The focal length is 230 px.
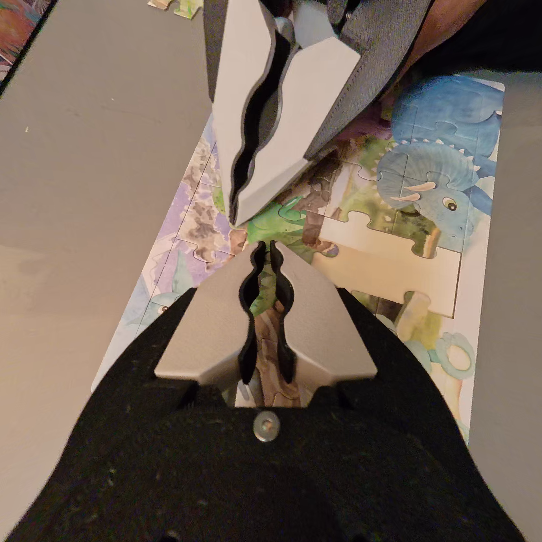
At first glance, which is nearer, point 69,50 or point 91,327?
point 91,327

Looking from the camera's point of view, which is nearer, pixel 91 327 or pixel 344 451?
pixel 344 451

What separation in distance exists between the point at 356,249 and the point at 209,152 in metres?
0.13

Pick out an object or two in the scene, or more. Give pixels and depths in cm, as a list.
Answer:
- dark colourful board (11,29): 18.9 cm
- dinosaur jigsaw puzzle (434,199): 16.1 cm

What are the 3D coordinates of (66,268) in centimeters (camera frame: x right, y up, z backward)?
(-13.9, 0.2, -15.5)

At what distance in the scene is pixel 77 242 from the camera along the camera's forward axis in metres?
0.16

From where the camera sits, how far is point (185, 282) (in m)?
0.15

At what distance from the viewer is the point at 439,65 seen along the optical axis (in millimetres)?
189

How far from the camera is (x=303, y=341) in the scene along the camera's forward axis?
0.07m

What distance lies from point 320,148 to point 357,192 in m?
0.07

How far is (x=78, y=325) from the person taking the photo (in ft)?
0.48

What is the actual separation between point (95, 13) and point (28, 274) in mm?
243

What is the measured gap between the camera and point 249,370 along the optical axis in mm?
75

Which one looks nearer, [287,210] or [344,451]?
[344,451]

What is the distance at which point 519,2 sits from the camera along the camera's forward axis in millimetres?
154

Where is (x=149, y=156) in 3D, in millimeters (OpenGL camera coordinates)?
(-93, 87, -173)

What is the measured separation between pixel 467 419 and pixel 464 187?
15.1cm

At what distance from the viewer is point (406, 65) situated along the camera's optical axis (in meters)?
0.12
